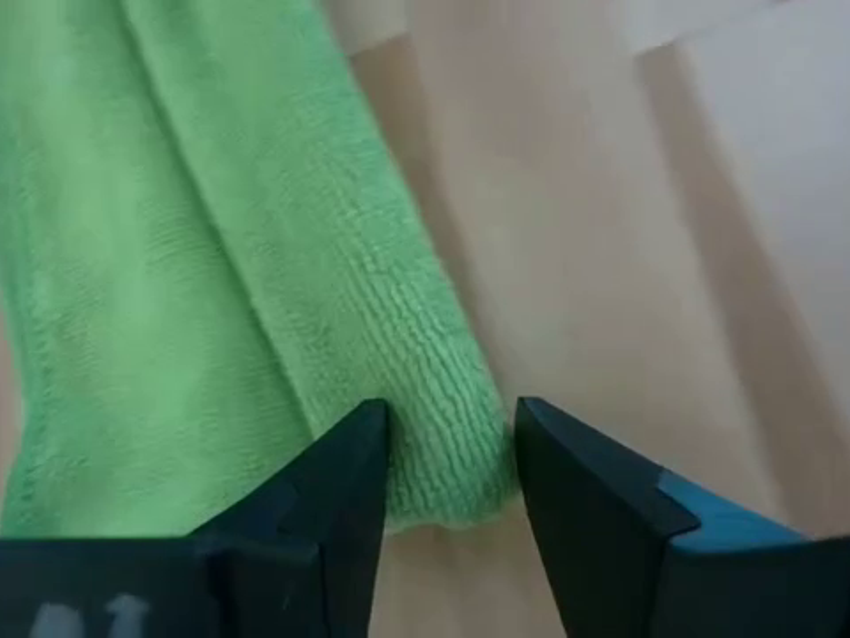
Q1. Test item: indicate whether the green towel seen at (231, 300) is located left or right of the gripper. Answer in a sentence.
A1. To reach the green towel seen at (231, 300), the hand has to go left.

